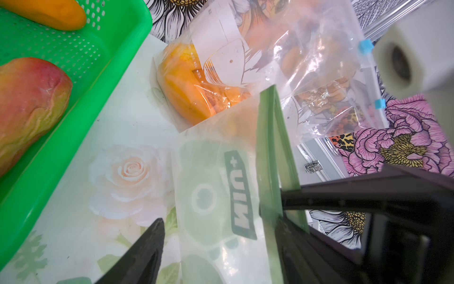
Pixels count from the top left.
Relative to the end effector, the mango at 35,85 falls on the left.
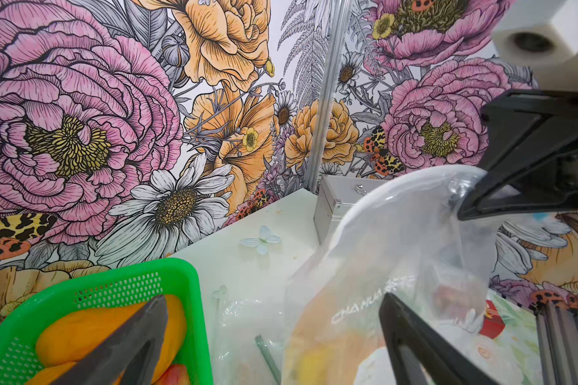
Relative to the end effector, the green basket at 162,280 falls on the left.
